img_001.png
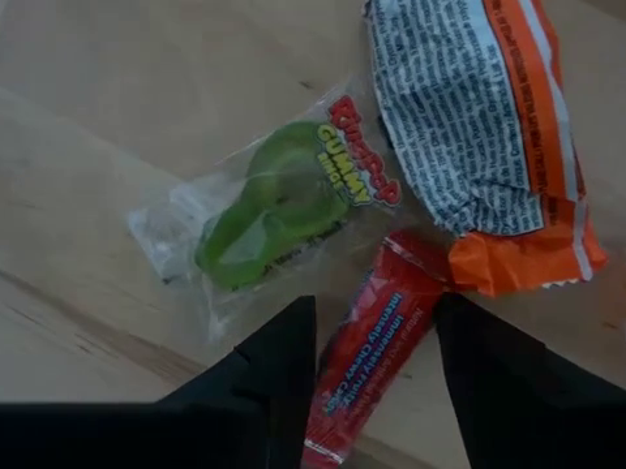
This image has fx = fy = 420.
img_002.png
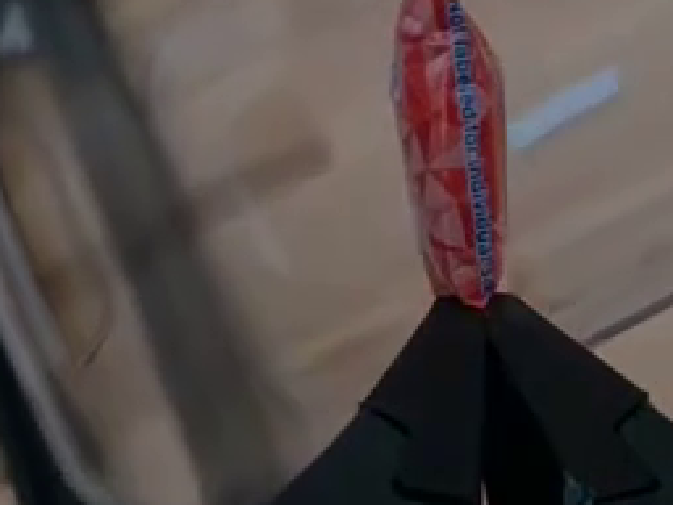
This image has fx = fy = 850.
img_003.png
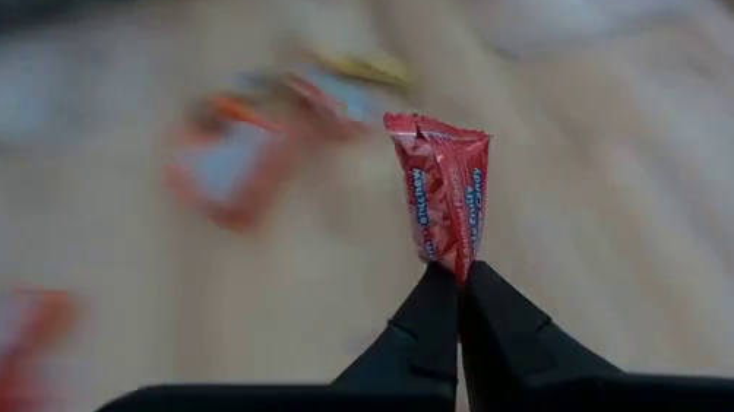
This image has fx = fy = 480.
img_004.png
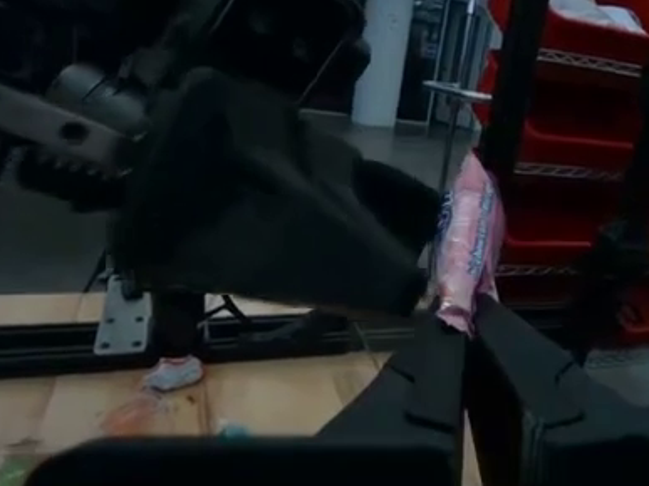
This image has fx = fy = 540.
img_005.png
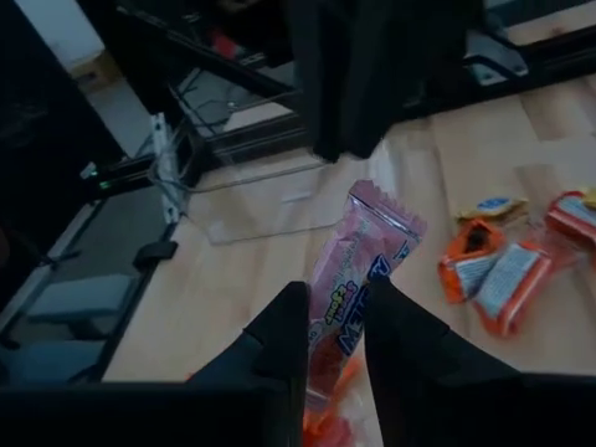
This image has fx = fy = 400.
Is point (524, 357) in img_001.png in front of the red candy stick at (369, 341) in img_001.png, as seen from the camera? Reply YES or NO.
YES
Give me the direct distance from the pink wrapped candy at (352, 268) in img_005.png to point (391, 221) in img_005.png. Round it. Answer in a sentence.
It comes to 2 cm.
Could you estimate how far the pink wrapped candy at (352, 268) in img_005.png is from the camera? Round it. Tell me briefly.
11 cm or so.
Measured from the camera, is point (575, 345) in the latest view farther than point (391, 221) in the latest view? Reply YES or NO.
YES
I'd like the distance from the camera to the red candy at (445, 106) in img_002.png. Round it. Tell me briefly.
Roughly 10 cm.
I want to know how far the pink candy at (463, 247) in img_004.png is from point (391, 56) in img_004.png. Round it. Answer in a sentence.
It comes to 538 cm.
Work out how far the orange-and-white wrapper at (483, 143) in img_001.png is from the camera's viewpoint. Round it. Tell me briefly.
Somewhere near 9 cm.
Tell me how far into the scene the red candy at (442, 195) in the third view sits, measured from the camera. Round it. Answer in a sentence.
It's about 10 cm away.
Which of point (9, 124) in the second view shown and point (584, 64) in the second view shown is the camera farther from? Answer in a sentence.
Point (9, 124) in the second view shown sits farther back.
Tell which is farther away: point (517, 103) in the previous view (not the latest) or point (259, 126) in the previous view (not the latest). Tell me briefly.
point (517, 103) in the previous view (not the latest)
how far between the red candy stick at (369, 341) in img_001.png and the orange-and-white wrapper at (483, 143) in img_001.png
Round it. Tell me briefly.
Straight line: 5 cm.
